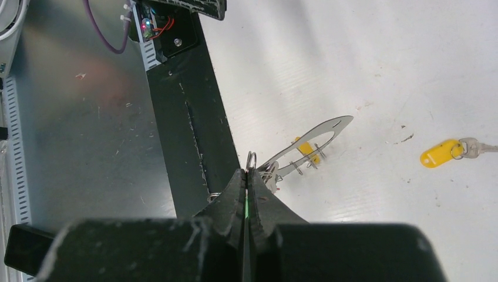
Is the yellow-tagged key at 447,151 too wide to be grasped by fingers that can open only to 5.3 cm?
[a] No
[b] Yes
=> [a]
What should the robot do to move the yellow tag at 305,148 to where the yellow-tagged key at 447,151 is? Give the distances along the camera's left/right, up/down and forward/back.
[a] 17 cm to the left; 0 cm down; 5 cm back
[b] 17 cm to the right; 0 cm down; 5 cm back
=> [b]
